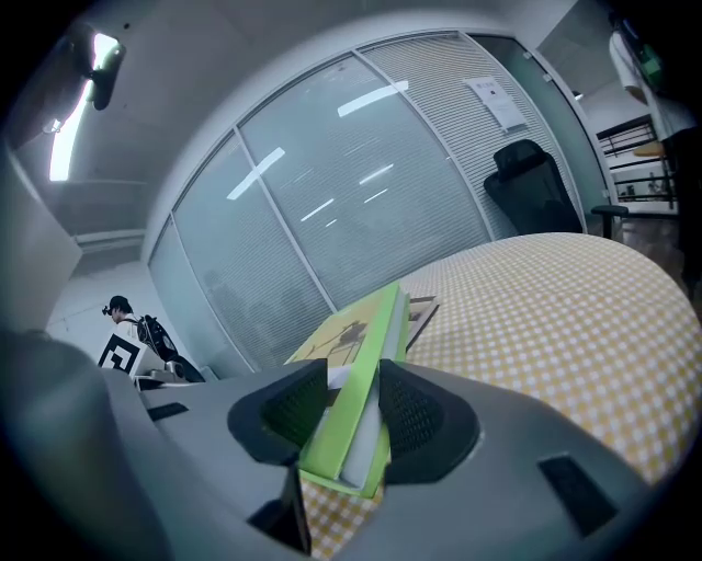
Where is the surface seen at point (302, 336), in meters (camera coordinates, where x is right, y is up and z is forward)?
(-0.370, -0.410, 1.160)

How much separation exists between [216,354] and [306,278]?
4.855 feet

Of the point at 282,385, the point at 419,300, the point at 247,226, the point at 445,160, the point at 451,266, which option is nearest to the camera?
the point at 282,385

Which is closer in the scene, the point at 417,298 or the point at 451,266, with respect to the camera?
the point at 417,298

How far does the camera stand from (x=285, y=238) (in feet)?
3.322

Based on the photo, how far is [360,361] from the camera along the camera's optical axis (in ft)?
0.392

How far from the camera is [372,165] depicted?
843 mm

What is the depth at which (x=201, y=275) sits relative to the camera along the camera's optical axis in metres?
1.208

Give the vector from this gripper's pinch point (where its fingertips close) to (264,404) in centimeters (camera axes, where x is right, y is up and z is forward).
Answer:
(-2.7, 0.5, -5.5)

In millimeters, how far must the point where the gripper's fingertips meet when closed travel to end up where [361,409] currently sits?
34

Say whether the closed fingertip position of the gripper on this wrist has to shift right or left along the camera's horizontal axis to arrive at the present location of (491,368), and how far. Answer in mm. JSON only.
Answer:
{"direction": "right", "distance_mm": 203}

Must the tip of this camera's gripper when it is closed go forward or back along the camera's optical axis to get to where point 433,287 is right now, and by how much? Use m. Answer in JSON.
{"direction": "forward", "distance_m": 0.427}

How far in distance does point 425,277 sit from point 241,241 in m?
1.217

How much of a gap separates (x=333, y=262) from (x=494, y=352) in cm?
90.3

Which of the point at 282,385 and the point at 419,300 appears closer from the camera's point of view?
the point at 282,385

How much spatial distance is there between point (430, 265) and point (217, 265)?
5.079 ft

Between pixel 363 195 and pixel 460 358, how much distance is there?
0.916m

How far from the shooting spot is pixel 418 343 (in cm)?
33.0

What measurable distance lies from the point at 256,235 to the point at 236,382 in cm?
121.3

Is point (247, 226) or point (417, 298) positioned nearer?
point (417, 298)

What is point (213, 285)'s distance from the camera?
1.203 m

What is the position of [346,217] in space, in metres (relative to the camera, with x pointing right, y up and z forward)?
(-0.037, 0.376, 0.935)

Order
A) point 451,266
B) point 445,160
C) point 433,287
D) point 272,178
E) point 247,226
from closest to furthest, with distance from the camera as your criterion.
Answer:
point 433,287, point 451,266, point 445,160, point 272,178, point 247,226

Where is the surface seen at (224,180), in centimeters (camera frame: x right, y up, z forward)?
(-99.6, 78.9, 97.9)

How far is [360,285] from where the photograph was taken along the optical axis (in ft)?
3.329

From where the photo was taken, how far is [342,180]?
886mm

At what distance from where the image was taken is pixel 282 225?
0.989 meters
